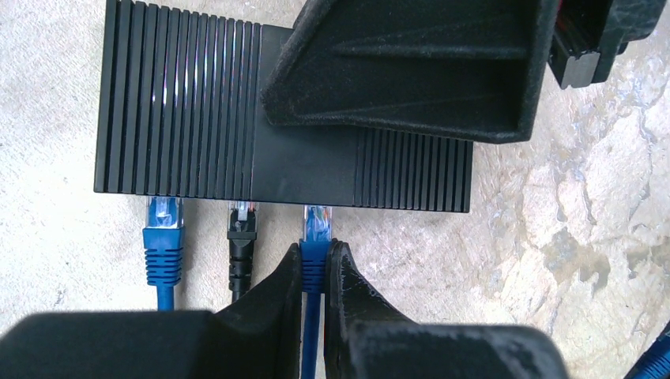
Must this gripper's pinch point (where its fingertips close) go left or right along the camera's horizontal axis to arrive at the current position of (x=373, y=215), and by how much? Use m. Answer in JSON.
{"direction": "right", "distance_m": 0.023}

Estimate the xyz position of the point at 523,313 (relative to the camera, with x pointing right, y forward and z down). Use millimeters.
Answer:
(98, 180, 64)

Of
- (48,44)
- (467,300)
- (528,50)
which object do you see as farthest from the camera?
(467,300)

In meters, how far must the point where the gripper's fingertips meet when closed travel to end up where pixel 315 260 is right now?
0.020

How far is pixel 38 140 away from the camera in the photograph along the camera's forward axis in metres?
0.129

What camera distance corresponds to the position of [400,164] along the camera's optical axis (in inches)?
5.44

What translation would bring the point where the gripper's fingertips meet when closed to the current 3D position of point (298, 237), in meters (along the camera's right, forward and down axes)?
(-0.011, 0.004, -0.004)

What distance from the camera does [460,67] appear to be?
0.297 feet

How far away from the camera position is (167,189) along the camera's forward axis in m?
0.116

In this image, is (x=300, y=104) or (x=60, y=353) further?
(x=300, y=104)

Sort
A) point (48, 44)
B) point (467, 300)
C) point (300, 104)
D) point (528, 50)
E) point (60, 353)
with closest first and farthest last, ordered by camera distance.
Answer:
point (60, 353) < point (528, 50) < point (300, 104) < point (48, 44) < point (467, 300)

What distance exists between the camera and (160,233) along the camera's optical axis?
124mm

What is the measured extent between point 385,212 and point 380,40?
0.089m

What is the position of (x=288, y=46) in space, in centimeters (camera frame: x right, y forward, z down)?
(-1.5, 9.6, -4.1)

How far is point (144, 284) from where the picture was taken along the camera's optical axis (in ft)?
0.451

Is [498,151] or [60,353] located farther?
[498,151]

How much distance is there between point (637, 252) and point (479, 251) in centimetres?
10.6

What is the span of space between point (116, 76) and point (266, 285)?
0.084m

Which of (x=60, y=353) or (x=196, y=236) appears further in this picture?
(x=196, y=236)

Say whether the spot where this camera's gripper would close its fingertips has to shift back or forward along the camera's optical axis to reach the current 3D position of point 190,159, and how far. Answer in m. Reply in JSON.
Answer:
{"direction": "back", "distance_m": 0.030}

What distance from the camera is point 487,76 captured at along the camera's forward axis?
0.090m

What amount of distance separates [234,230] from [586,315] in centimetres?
19.8

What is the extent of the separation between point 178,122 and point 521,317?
0.189m

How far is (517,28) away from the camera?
76 mm

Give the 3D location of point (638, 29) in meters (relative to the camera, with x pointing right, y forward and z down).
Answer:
(0.070, 0.079, -0.038)

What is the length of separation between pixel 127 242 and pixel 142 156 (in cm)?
4.5

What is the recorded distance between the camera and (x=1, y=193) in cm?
12.6
